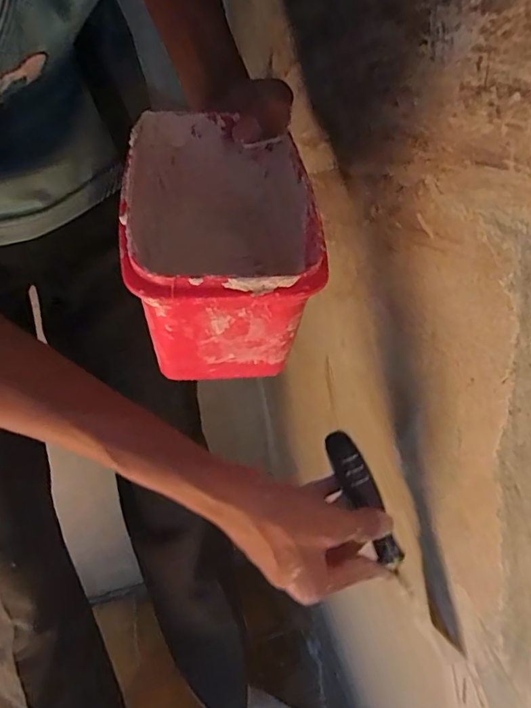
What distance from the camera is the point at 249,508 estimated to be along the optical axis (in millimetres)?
316

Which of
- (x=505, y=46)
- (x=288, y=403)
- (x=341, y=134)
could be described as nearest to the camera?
(x=505, y=46)

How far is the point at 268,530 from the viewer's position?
1.030ft

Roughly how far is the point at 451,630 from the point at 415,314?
252mm

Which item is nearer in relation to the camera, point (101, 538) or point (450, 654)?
point (450, 654)

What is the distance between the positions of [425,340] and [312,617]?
2.524 feet

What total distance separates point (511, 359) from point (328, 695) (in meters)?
0.795

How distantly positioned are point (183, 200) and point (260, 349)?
134mm

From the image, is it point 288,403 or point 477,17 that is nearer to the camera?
point 477,17

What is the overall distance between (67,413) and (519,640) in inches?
12.25

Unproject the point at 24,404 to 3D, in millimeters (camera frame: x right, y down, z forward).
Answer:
(-150, 31, 310)

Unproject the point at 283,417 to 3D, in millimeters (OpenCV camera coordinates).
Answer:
(28, 101, 789)

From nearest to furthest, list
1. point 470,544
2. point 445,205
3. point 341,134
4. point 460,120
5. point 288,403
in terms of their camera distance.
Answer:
point 460,120, point 445,205, point 470,544, point 341,134, point 288,403

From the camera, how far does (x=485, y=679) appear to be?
35.7cm

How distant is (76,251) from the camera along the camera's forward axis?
0.478 meters

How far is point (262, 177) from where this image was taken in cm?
33.8

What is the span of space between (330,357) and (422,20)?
1.031 ft

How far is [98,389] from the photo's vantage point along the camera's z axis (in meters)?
0.340

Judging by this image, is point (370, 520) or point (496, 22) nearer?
point (496, 22)

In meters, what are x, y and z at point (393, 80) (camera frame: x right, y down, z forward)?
(0.075, -0.160, 0.292)

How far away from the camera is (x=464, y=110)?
0.790ft

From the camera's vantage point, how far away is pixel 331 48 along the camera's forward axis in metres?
0.355

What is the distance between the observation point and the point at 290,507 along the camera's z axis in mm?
325
